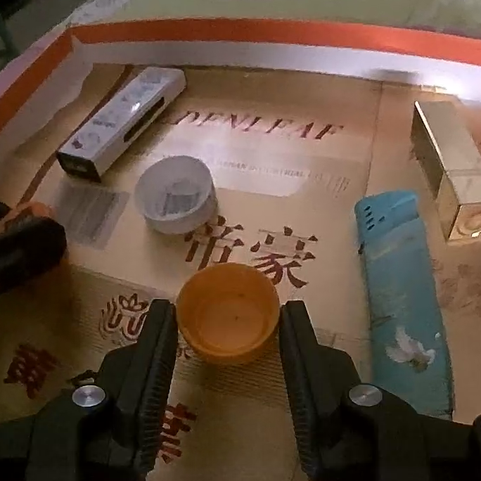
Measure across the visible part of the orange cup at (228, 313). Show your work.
Real size ≈ 3.1 cm
Endpoints: (222, 263), (235, 364)
Apparent size = √((235 - 222)² + (364 - 263)²) = 102 px
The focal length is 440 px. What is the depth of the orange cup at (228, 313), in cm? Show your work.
Distance = focal length × real size / apparent size = 440 × 3.1 / 102 = 13.4 cm
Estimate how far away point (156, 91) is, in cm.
21.2
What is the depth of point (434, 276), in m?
0.12
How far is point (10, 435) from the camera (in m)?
0.07
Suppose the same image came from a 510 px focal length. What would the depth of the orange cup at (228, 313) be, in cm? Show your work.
Distance = focal length × real size / apparent size = 510 × 3.1 / 102 = 15.5 cm
